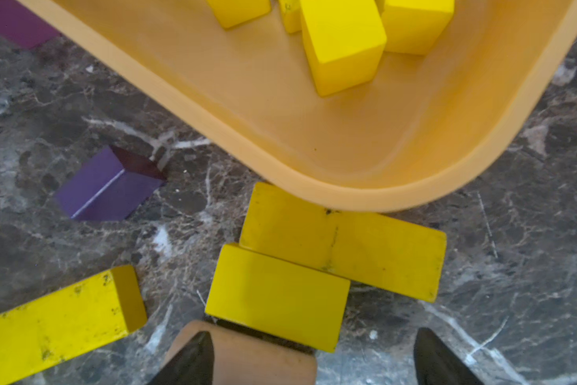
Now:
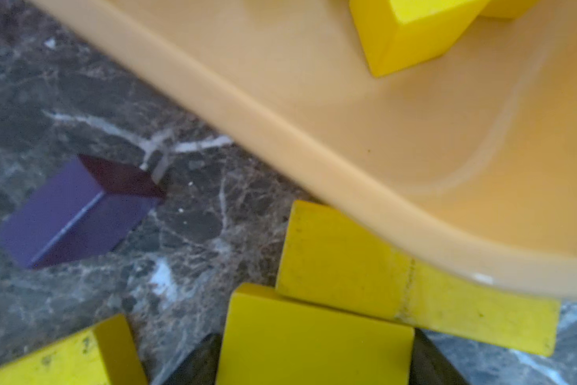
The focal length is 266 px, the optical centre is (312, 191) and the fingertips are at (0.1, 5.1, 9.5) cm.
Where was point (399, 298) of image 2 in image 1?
[326, 254]
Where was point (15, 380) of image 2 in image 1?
[56, 302]
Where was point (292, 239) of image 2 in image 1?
[252, 208]
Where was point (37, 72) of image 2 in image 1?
[79, 89]
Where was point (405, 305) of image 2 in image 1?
[330, 258]
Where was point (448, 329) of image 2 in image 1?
[360, 279]
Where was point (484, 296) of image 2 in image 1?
[385, 254]
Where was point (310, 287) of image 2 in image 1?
[263, 243]
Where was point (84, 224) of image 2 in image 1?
[110, 192]
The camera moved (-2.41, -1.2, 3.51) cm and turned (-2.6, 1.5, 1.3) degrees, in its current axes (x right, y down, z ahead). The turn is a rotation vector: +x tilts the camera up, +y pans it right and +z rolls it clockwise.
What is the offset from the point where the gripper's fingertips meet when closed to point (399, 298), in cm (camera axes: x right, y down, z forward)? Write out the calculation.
Same point in image 1: (326, 254)
Lens distortion: small
Without the rotation = (326, 254) rotated by (2.6, -1.5, -1.3) degrees = (320, 241)
Parallax in x = 320 - 399 = -79 px
Pixels from centre = 320 - 312 = 8 px
Depth = (focal length × move right - pixels from centre × move ahead) / parallax = (266 × (-2.41) - 8 × 3.51) / (-79) = (-641.06 - 28.08) / (-79) = -669.14 / (-79) = 8.5 cm
Right of the camera ≈ 2.8 cm
Down from the camera ≈ 3.2 cm
Offset = (right, down, depth) - fingertips = (2.8, 3.2, 8.5) - (0.1, 5.1, 9.5) = (2.7, -1.9, -1.0) cm
If I closed now, would that point be between the fingertips? no
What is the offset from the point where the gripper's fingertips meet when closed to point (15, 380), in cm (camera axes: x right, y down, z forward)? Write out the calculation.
Same point in image 1: (56, 302)
Lens distortion: small
Without the rotation = (56, 302) rotated by (2.6, -1.5, -1.3) degrees = (50, 297)
Parallax in y = 297 - 380 = -83 px
Pixels from centre = 297 - 191 = 106 px
Depth = (focal length × move down - pixels from centre × move ahead) / parallax = (266 × (-1.2) - 106 × 3.51) / (-83) = (-319.2 - 372.06) / (-83) = -691.26 / (-83) = 8.3 cm
Right of the camera ≈ -9.3 cm
Down from the camera ≈ 5.5 cm
Offset = (right, down, depth) - fingertips = (-9.3, 5.5, 8.3) - (0.1, 5.1, 9.5) = (-9.4, 0.4, -1.2) cm
If I closed now, would that point be between the fingertips? no
